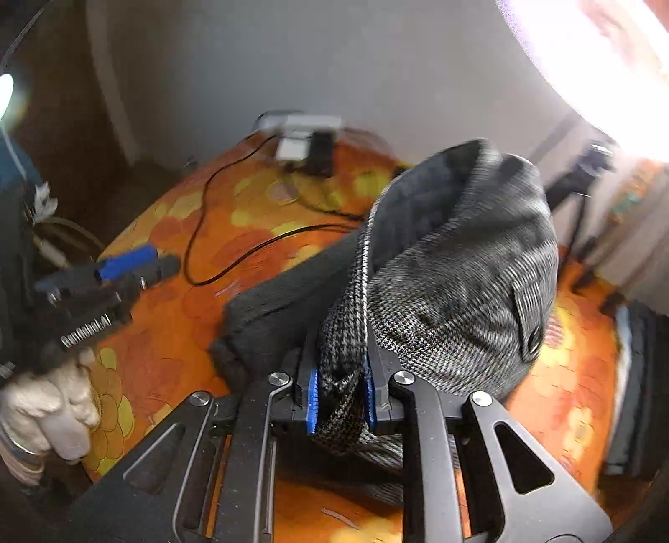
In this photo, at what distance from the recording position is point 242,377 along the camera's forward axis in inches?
7.16

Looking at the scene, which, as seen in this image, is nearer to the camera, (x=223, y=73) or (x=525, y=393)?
(x=525, y=393)

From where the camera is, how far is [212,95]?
1.588 ft

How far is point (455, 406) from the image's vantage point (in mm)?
64

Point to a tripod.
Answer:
(581, 196)

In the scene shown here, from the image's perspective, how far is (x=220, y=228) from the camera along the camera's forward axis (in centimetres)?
30.6

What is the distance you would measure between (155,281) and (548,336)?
0.41 meters

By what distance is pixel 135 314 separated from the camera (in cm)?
22.3

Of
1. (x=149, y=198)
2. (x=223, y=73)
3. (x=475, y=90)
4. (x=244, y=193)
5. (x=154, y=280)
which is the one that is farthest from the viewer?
(x=149, y=198)

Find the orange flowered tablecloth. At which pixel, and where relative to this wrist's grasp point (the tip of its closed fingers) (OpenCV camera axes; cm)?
(176, 334), offset (-16.2, 3.4, 8.7)

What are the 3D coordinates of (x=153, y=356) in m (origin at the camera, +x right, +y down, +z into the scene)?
(-0.182, 0.092, 0.197)

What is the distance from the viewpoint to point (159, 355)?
0.20 m

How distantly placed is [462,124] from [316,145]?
8.56 inches

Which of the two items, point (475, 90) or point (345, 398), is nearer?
point (345, 398)

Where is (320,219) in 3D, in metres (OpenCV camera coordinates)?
(-0.018, -0.057, 0.317)

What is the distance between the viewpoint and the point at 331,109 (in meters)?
0.38

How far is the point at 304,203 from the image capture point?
33.5 centimetres

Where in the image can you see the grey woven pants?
(452, 284)

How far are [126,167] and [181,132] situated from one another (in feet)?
2.88

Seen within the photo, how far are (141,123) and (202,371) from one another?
1214mm
